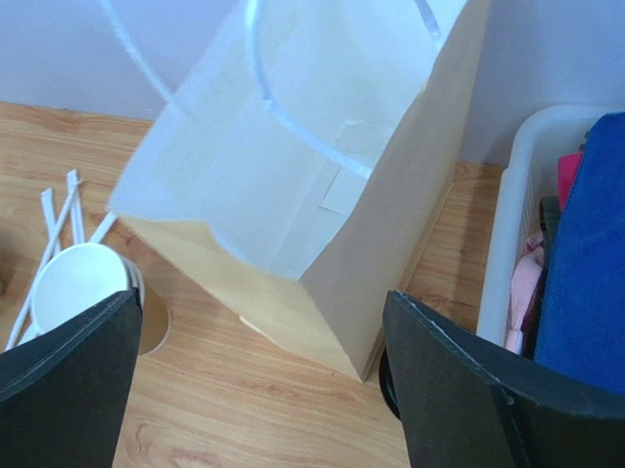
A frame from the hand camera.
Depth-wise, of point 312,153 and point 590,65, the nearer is point 590,65.
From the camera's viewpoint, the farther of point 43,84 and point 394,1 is point 43,84.
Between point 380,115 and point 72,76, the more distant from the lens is point 72,76.
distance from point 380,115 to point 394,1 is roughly 14.7 centimeters
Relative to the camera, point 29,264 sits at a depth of 55.6 centimeters.
